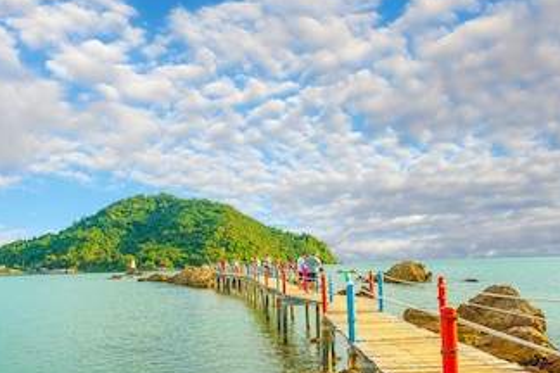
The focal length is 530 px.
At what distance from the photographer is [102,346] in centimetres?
2842

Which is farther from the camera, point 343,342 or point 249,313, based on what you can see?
point 249,313

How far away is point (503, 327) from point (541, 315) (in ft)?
16.6

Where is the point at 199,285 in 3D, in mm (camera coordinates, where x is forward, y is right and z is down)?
(77736, -12054, 15377)

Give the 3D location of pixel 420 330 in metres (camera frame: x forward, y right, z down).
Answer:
(14.20, 3.93, 4.10)

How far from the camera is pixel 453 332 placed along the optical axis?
5.56 metres

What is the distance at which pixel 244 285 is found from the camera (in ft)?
183

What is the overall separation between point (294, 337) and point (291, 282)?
9.91m

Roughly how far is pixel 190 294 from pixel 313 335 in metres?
36.1

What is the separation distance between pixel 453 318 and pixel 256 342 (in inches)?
933

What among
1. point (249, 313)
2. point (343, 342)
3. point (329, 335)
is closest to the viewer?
point (329, 335)

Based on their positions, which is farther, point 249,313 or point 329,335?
point 249,313

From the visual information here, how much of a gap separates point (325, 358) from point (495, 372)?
11674 millimetres

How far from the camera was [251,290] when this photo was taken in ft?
165

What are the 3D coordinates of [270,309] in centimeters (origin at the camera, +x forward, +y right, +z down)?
(3944, -73, 970)

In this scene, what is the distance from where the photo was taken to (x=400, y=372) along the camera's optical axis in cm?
915

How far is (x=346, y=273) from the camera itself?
14724 mm

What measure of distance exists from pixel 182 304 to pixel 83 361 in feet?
89.9

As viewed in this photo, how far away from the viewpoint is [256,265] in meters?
45.0

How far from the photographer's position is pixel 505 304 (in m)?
24.8

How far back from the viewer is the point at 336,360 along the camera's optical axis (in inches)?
893

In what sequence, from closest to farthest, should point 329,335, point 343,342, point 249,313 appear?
point 329,335
point 343,342
point 249,313
